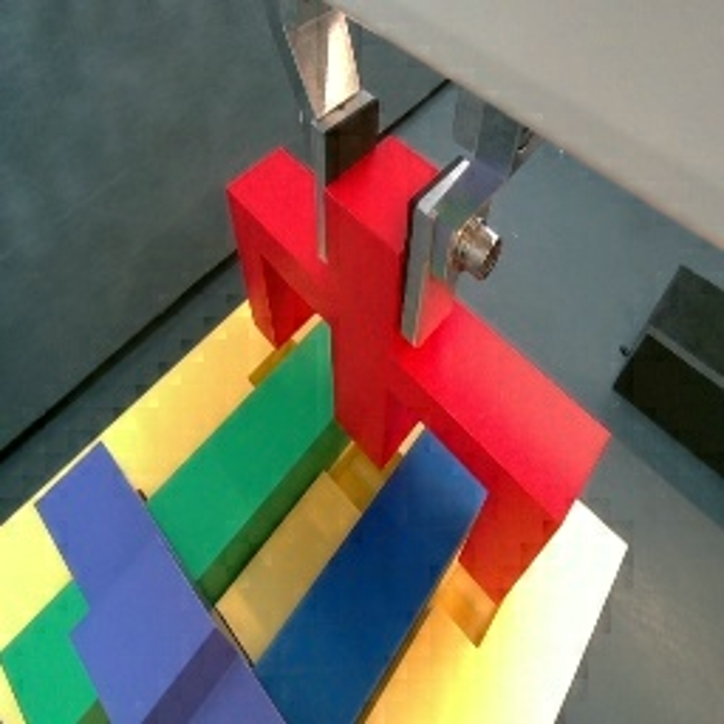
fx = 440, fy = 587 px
| dist the point at (337, 255) to the point at (629, 346) (cm) | 29 |
| dist the point at (49, 148) to the point at (131, 57) (cm) | 8 |
| dist the point at (270, 482) to the point at (547, 674) (cm) | 14 |
| farther target (the point at (131, 57), the point at (270, 482)) | point at (131, 57) |
| the point at (49, 148) depth (from camera) (cm) | 29 |
| nearer item, the point at (337, 255) vs the point at (547, 674) | point at (337, 255) |
| the point at (629, 346) vs the point at (538, 680) nearer | point at (538, 680) |
